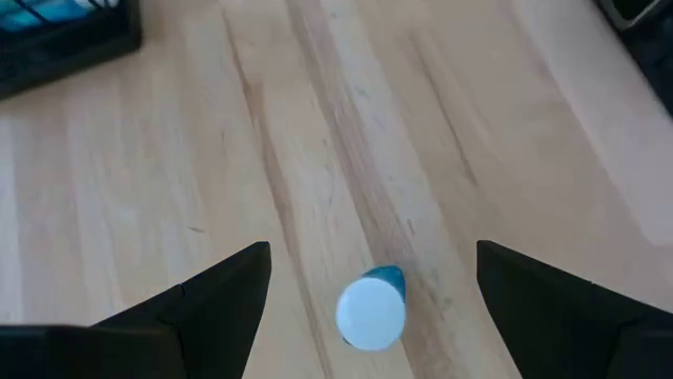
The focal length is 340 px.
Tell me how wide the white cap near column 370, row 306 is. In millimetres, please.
roughly 22 mm
